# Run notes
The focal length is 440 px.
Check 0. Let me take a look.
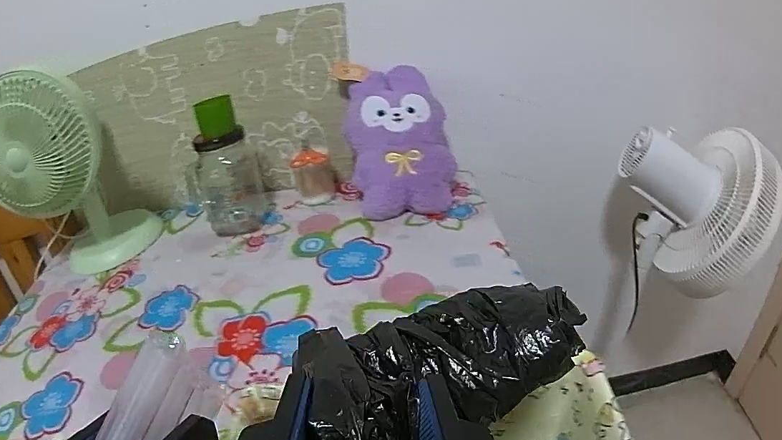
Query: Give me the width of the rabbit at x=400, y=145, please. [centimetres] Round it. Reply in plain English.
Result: Roughly 13 cm.
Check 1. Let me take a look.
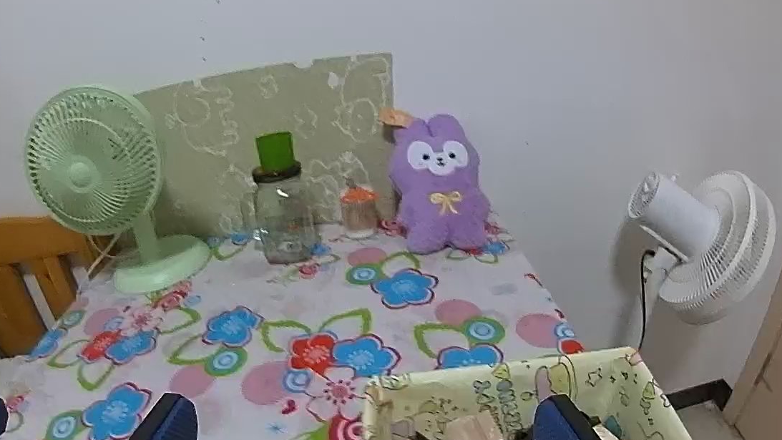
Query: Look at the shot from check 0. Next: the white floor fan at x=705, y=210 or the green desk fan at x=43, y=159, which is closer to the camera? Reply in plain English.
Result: The green desk fan is the nearer one.
